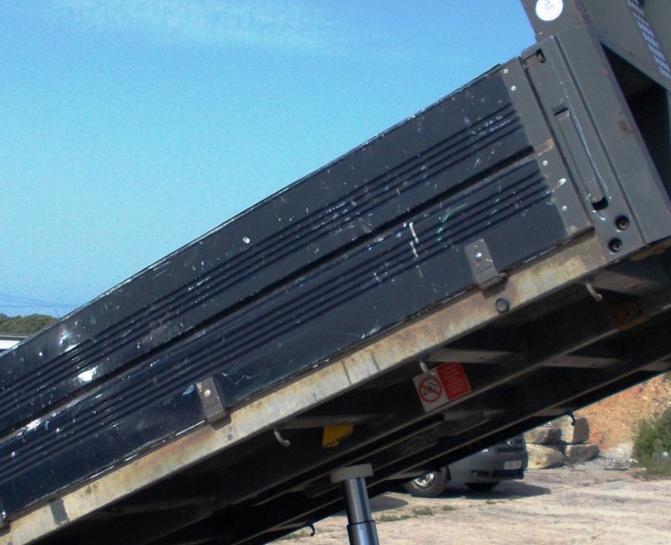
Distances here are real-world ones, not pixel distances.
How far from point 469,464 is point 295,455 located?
12.2 metres

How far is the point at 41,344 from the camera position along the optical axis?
3837 mm

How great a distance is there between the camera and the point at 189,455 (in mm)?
3519

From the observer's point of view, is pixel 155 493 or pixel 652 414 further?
pixel 652 414

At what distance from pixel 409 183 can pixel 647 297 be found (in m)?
0.75

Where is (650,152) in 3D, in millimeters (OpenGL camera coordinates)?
(866, 328, -3394)

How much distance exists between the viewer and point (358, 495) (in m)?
4.39

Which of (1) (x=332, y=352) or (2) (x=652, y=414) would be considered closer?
(1) (x=332, y=352)

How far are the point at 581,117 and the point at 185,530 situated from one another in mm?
2465

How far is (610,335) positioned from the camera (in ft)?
12.3

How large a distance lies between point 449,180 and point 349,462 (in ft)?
4.95

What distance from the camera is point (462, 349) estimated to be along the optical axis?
137 inches

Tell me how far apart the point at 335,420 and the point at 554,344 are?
0.70 metres

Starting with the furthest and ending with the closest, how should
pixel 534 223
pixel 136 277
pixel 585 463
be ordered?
1. pixel 585 463
2. pixel 136 277
3. pixel 534 223

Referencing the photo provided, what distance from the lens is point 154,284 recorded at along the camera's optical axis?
3626 mm

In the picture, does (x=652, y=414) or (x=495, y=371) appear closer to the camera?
(x=495, y=371)

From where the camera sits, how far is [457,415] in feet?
14.5

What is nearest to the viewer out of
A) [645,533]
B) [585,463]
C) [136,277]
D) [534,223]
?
[534,223]

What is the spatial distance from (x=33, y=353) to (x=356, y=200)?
119cm

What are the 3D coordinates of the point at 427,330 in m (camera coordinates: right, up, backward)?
(0.24, -0.15, -3.21)

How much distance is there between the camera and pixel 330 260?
3351mm

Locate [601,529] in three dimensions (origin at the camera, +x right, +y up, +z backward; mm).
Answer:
(3052, -2954, -14064)

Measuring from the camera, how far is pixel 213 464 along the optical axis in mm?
3952
